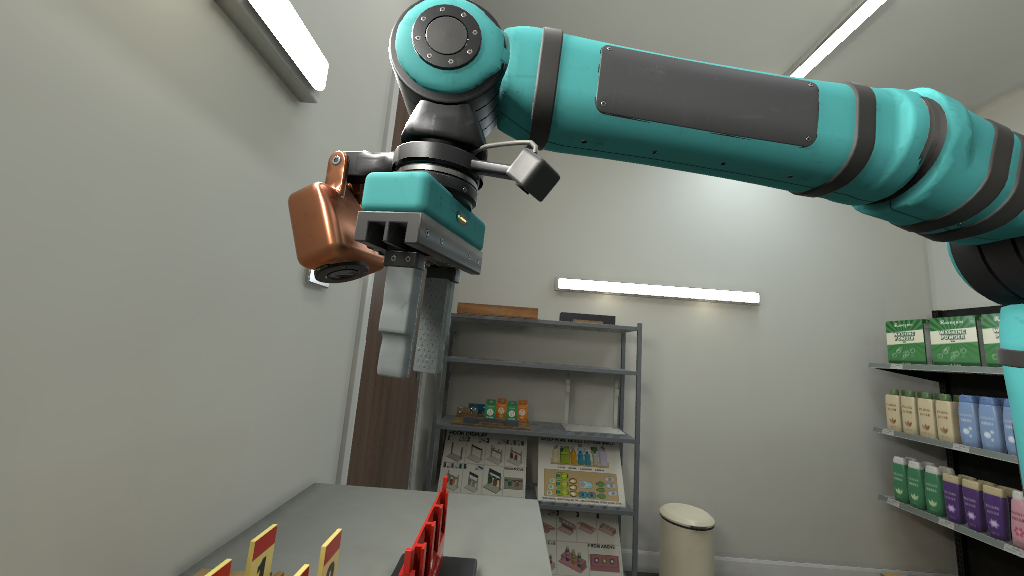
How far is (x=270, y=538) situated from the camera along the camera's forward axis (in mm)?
461

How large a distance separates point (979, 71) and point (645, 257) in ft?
5.79

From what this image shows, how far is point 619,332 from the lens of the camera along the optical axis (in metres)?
2.15

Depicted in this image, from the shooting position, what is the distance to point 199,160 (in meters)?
0.49

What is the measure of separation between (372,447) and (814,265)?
8.480 feet

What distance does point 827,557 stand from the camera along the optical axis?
2.04 meters

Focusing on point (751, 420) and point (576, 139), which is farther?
point (751, 420)

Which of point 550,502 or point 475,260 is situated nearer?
point 475,260

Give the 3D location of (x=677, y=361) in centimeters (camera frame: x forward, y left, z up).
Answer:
(220.3, -95.1, -42.2)

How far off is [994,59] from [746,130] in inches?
107.61

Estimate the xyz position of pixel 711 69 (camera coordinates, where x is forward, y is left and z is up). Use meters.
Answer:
(0.290, -0.151, 0.165)

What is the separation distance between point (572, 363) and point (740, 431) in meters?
1.00

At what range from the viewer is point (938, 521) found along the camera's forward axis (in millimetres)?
1740

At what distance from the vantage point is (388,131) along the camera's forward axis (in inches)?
44.09

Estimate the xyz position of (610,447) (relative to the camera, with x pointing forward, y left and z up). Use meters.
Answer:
(1.989, -0.511, -0.828)

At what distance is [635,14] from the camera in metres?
1.70

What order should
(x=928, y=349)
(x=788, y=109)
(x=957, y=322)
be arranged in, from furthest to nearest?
1. (x=928, y=349)
2. (x=957, y=322)
3. (x=788, y=109)

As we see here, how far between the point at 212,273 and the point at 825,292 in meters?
2.87

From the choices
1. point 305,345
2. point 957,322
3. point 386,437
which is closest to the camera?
point 305,345

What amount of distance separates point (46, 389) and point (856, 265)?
3.17 m

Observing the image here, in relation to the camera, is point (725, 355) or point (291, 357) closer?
point (291, 357)

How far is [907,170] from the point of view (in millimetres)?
293

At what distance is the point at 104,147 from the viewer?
1.237 ft
